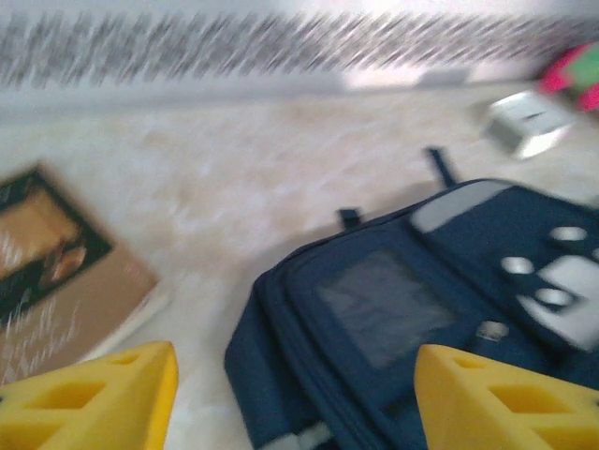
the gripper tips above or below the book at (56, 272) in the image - Below
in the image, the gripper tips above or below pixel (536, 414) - Above
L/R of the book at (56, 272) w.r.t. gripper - Left
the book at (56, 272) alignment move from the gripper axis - Left 19.9 cm, down 9.4 cm
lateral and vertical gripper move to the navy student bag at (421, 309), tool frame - Right 9.6 cm, down 10.7 cm
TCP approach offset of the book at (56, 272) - 18.6 cm
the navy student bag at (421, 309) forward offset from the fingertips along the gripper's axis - 15.6 cm
